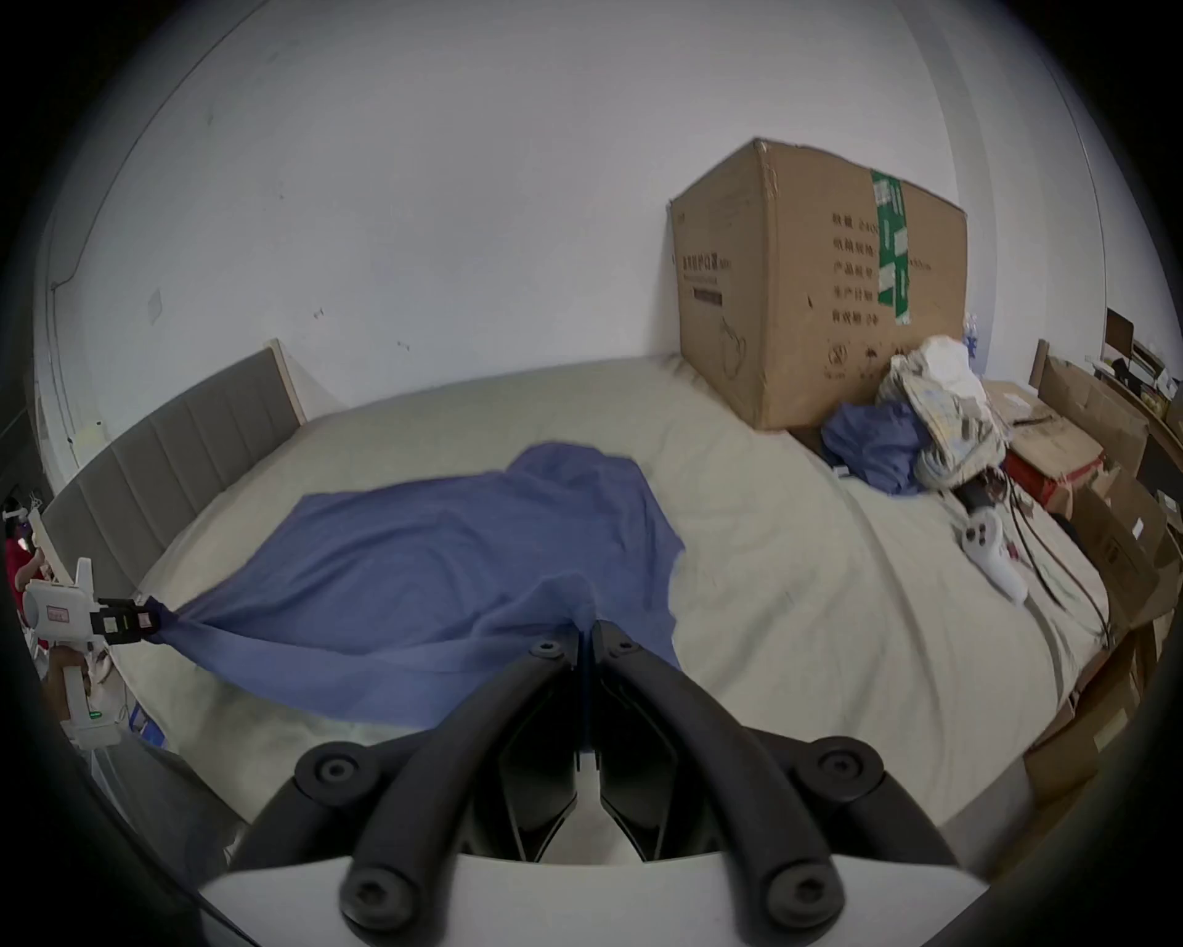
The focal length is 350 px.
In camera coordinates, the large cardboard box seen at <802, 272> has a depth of 419 millimetres.
